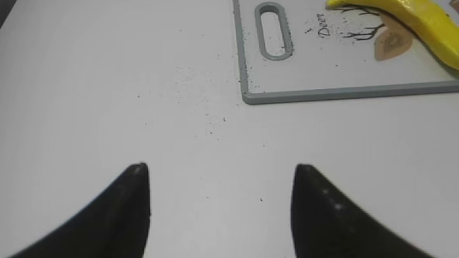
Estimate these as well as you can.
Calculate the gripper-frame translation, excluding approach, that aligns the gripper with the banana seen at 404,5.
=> Right 22.7 cm; up 0.7 cm
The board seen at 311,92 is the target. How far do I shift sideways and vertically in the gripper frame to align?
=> Right 10.4 cm; down 7.5 cm
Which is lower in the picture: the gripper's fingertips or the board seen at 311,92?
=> The gripper's fingertips
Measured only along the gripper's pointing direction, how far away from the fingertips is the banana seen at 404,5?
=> Roughly 37.2 cm
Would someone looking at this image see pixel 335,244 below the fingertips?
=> Yes
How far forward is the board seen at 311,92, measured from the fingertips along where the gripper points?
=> Roughly 29.1 cm
